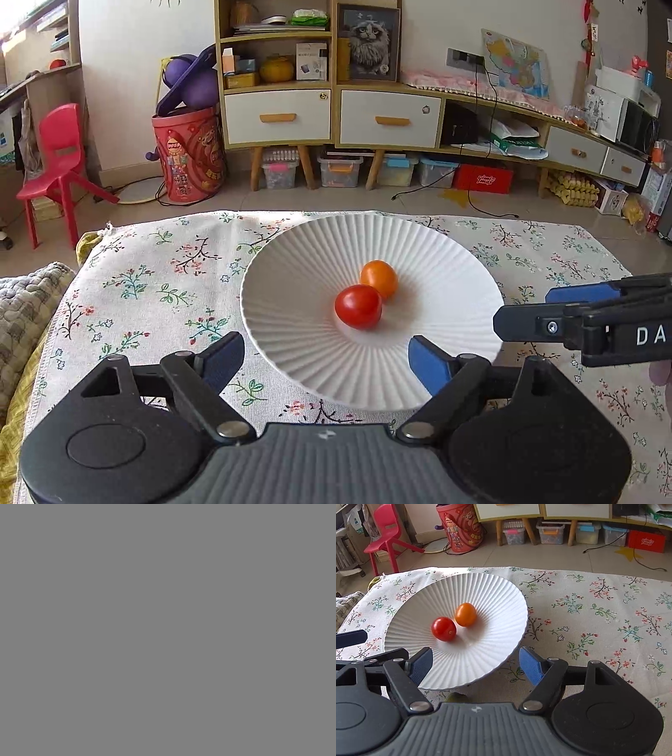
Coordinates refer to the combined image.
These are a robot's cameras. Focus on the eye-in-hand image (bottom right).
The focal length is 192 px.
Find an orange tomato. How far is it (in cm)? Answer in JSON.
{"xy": [465, 613], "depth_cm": 27.2}
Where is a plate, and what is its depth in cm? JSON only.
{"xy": [497, 596], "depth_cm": 28.7}
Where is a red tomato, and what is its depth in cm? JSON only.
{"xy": [443, 629], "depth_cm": 25.9}
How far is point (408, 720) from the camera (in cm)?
4.8
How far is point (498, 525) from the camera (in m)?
1.08
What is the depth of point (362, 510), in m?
1.22
